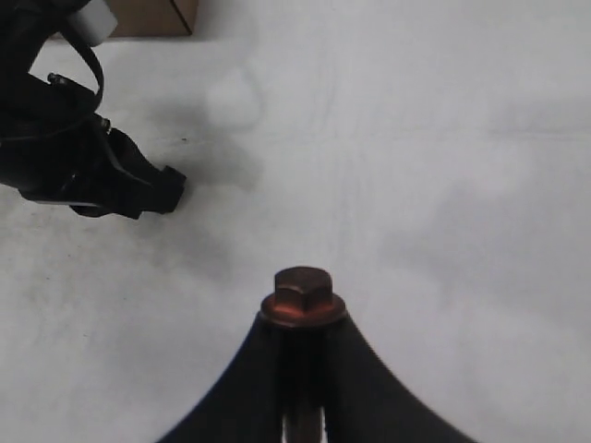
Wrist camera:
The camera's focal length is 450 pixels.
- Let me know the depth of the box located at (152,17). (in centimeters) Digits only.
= 36.1
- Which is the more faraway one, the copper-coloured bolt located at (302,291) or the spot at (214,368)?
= spot at (214,368)
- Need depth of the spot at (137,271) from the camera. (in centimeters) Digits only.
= 33.1
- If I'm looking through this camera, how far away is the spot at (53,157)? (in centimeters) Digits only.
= 23.5
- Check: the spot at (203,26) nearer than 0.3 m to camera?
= no
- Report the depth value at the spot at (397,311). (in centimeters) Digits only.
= 29.7
